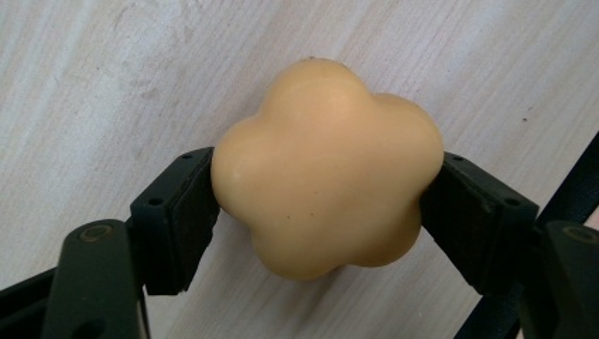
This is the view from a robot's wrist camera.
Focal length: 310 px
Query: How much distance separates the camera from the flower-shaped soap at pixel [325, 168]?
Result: That's 2.9 inches.
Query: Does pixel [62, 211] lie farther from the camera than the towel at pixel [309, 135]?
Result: No towel in view, so I can't say.
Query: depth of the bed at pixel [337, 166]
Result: I can't tell, because I don't see any bed.
